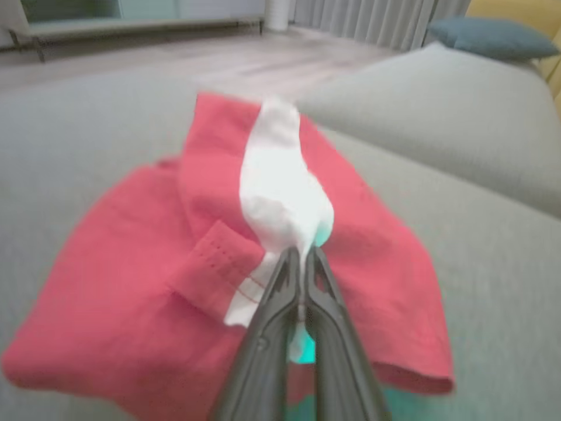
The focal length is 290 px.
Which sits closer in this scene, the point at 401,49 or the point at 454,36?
the point at 454,36

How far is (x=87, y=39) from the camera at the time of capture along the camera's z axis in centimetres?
216.2

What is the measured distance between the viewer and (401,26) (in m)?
3.141

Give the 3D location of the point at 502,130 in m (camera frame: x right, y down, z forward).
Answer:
(0.409, -0.149, 0.510)

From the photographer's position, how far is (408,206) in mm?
252

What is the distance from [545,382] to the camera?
0.439 feet

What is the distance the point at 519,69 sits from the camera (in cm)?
110.9

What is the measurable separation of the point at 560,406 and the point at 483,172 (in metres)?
0.399

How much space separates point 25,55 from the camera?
1.807m

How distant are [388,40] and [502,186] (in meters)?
3.506

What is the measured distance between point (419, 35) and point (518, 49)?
224.2 centimetres

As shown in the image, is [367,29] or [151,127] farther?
[367,29]

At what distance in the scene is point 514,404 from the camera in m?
0.125

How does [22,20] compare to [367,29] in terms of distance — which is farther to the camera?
[367,29]

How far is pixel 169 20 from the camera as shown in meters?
2.183

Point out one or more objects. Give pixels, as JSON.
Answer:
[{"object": "garment", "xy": [280, 198]}]

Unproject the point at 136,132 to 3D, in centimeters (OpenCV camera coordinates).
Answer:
(-15.3, -8.3, 32.3)

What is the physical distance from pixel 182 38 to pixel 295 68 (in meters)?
1.048
